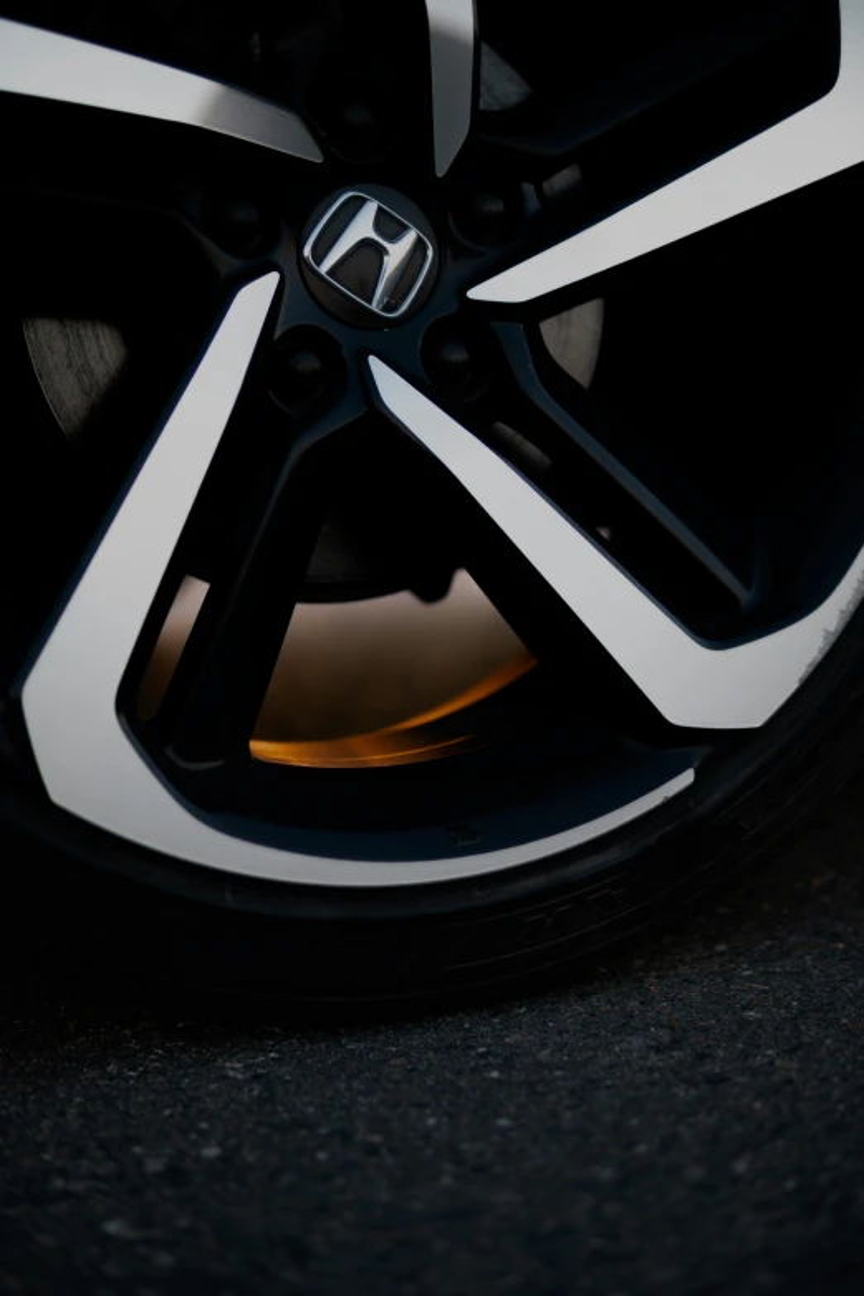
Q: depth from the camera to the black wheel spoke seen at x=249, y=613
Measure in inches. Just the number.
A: 34.9
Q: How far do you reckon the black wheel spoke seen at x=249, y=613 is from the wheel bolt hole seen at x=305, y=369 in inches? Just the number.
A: 4.1
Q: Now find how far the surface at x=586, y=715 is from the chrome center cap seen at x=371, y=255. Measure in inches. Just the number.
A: 8.9
